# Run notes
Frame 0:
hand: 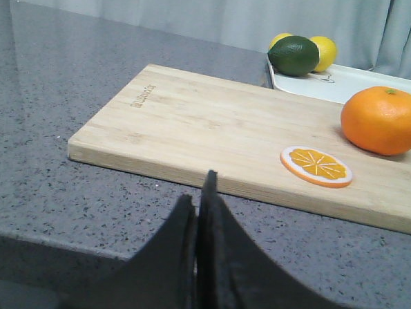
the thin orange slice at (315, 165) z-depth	0.280 m
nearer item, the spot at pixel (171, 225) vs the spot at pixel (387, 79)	The spot at pixel (171, 225)
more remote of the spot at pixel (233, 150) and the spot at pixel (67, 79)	The spot at pixel (67, 79)
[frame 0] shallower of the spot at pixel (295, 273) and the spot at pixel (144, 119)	The spot at pixel (295, 273)
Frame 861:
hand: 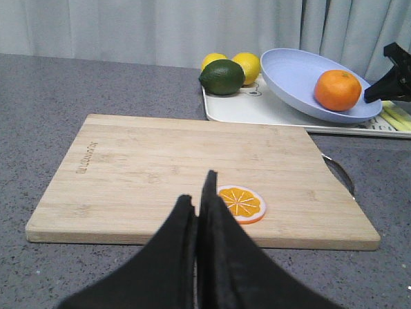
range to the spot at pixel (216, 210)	0.104 m
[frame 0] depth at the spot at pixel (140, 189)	0.243 m
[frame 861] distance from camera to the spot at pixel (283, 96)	0.552 m
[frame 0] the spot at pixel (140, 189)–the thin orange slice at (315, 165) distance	0.144 m
